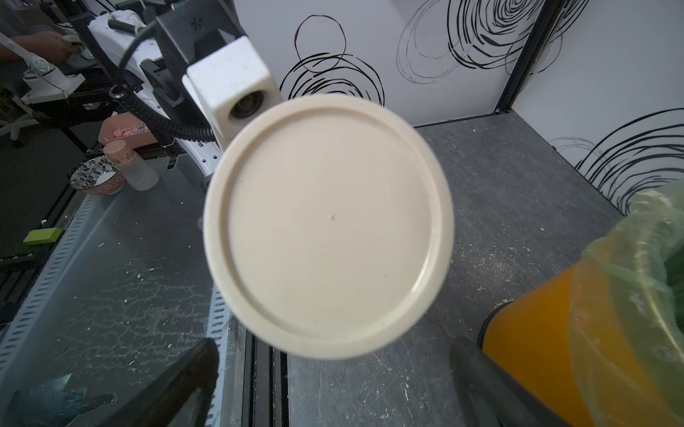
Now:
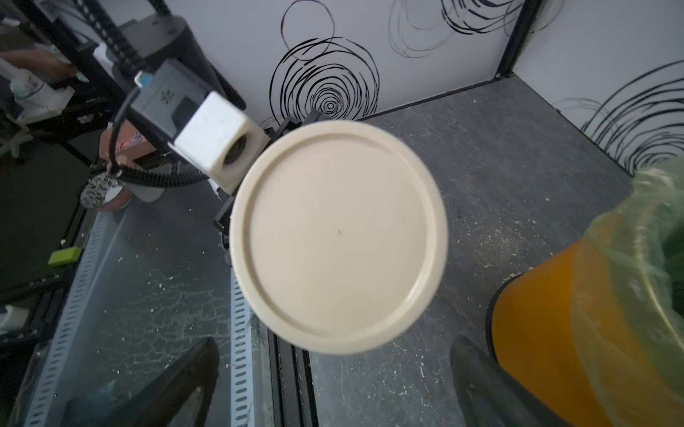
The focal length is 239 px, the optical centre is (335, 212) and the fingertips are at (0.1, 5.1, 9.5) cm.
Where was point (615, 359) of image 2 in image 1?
[616, 381]
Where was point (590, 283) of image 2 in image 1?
[589, 301]
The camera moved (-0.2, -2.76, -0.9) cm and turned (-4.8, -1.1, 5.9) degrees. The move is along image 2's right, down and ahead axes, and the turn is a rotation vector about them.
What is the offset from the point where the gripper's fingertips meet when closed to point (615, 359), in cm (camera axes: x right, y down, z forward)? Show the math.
Match in image 1: (616, 381)
Lens distortion: small
Without the rotation = (616, 381) rotated by (4.8, 1.1, -5.9) degrees = (628, 328)
Parallax in y = 328 - 359 = -31 px
Pixels from centre = 328 - 212 = 116 px
Depth = (focal length × move down - pixels from centre × move ahead) / parallax = (239 × (-2.76) - 116 × (-0.9)) / (-31) = (-659.64 - (-104.4)) / (-31) = -555.24 / (-31) = 17.9 cm
Right of the camera ≈ 21.1 cm
Down from the camera ≈ 10.3 cm
Offset = (right, down, depth) - fingertips = (21.1, 10.3, 17.9) - (0.1, 5.1, 9.5) = (21.0, 5.2, 8.4) cm
If I closed now, would that point be between the fingertips? no
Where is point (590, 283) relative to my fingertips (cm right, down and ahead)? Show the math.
Match in image 1: (589, 301)
Lens distortion: small
Without the rotation = (589, 301) rotated by (4.8, 1.1, -5.9) degrees = (600, 254)
Parallax in y = 254 - 283 = -29 px
Pixels from centre = 254 - 212 = 42 px
Depth = (focal length × move down - pixels from centre × move ahead) / parallax = (239 × (-2.76) - 42 × (-0.9)) / (-29) = (-659.64 - (-37.8)) / (-29) = -621.84 / (-29) = 21.4 cm
Right of the camera ≈ 23.0 cm
Down from the camera ≈ 6.0 cm
Offset = (right, down, depth) - fingertips = (23.0, 6.0, 21.4) - (0.1, 5.1, 9.5) = (22.9, 0.9, 11.9) cm
If I closed now, would that point be between the fingertips? no
